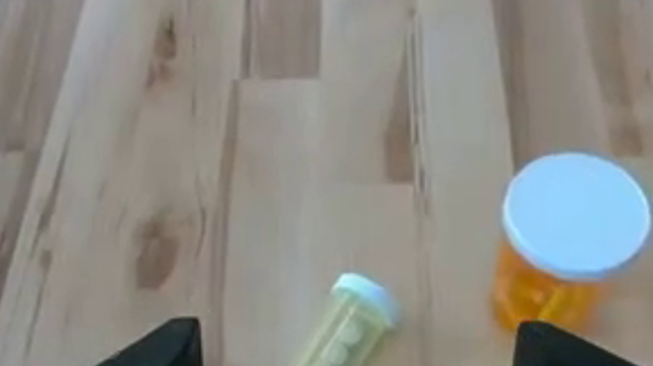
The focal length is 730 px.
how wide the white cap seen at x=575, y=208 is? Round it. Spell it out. Four centimetres
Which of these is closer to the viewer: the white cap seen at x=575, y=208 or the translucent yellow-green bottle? The white cap
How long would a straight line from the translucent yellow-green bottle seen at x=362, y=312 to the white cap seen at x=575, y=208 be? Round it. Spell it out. Nine centimetres
